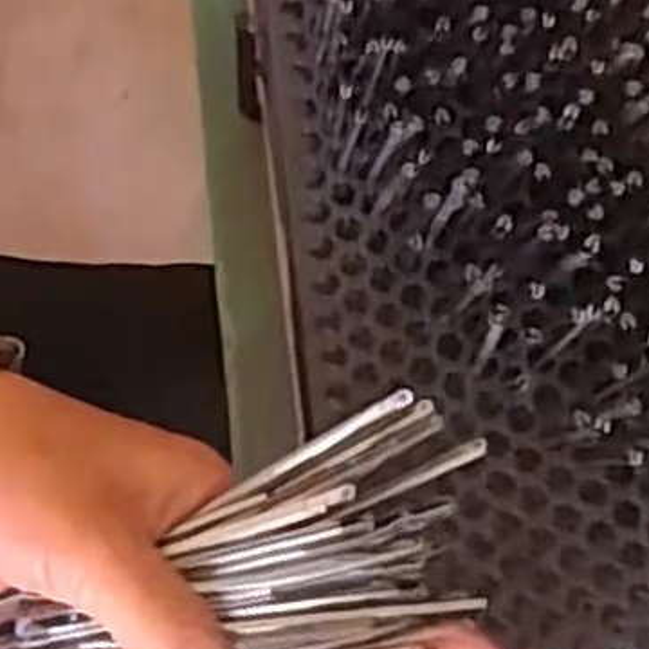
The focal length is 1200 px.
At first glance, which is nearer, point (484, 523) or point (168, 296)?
point (484, 523)

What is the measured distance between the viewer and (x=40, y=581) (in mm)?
292

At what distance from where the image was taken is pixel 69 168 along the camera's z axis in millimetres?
1175

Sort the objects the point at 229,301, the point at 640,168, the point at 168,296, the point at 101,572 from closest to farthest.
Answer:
1. the point at 101,572
2. the point at 640,168
3. the point at 229,301
4. the point at 168,296

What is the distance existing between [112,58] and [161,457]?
90.7 cm

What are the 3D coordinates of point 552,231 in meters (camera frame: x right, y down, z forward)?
(0.062, -0.026, 0.331)

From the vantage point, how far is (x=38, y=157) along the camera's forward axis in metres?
1.18

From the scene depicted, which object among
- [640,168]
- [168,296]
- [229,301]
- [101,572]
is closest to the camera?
[101,572]

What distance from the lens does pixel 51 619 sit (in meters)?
0.30

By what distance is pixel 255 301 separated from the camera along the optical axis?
0.45m

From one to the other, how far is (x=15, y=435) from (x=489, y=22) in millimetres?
180

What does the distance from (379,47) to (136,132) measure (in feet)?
2.75

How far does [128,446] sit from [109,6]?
3.052 feet

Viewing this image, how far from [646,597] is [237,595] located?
0.12 m

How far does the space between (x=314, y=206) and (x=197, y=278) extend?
0.20m

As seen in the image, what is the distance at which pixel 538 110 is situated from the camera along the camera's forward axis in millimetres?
344

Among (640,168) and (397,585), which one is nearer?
(397,585)

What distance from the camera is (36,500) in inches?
11.39

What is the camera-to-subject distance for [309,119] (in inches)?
15.06

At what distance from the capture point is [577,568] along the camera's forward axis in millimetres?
351

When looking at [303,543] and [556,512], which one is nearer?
[303,543]

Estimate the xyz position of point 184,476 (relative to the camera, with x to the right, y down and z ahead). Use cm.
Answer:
(-3.7, 4.0, 31.7)

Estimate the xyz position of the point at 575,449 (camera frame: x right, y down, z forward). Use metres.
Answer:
(0.073, 0.036, 0.354)
